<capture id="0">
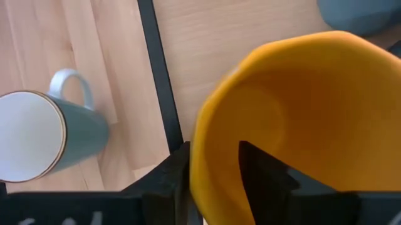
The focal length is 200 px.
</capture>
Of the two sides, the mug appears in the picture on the left.
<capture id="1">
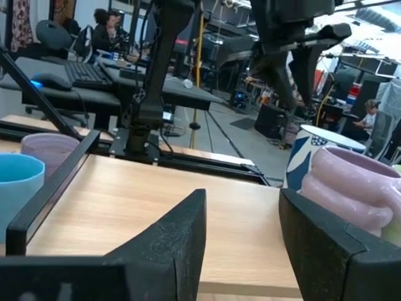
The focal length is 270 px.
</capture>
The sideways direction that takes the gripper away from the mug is right.
